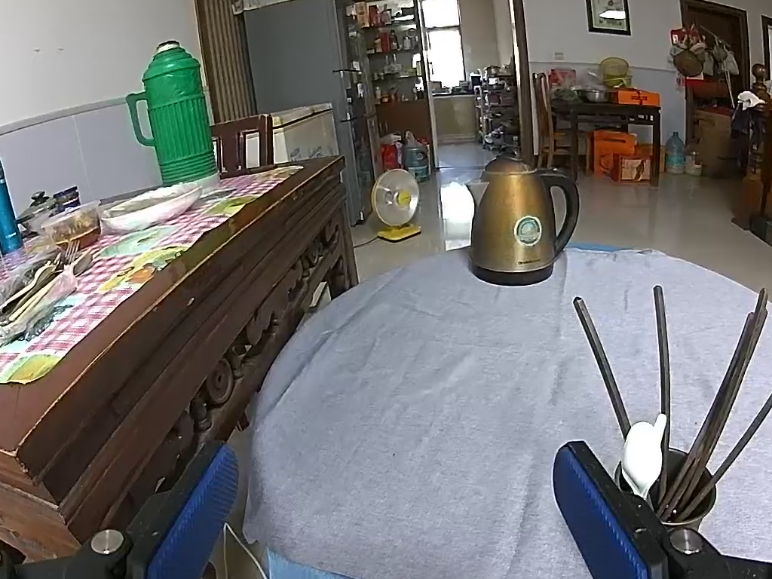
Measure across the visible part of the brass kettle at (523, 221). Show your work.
Real span ≈ 21.7 cm
Endpoints: (523, 162), (525, 284)
Span in the image = √((525 − 523)² + (284 − 162)²) = 122 px
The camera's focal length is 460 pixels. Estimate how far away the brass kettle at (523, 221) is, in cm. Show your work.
Distance = focal length × real span ÷ span in the image = 460 × 21.7 ÷ 122 = 81.8 cm
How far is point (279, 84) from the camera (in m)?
3.001
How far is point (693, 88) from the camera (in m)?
3.792
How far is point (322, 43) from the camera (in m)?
2.843
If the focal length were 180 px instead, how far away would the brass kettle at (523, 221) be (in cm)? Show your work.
Distance = focal length × real span ÷ span in the image = 180 × 21.7 ÷ 122 = 32.0 cm
